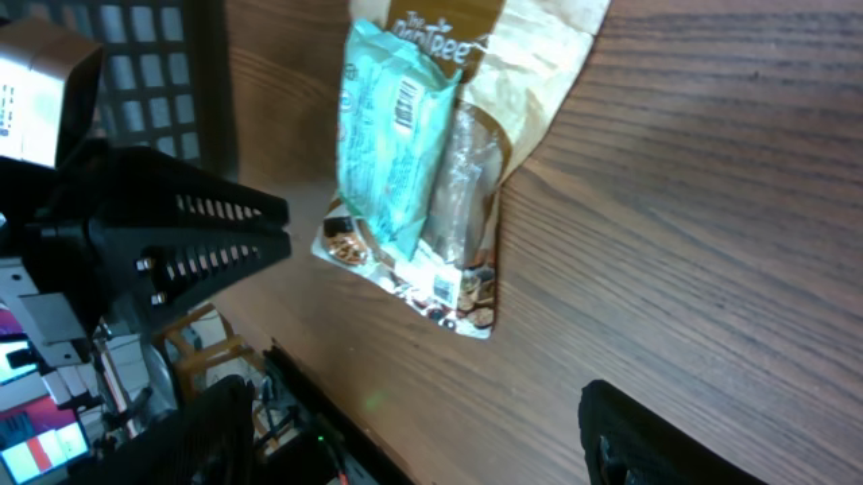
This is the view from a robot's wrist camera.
[request] Is the direct distance between the pale green packet and the gripper's fingertips at most 120 mm? Return JSON.
[reply] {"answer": false}
[request] Quick check: is the gripper on the right side of the brown Pantree pouch? Return JSON.
[reply] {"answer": false}
[request] Is it true that advancing the gripper 70 mm would make its fingertips overshoot the brown Pantree pouch? Return JSON.
[reply] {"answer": false}
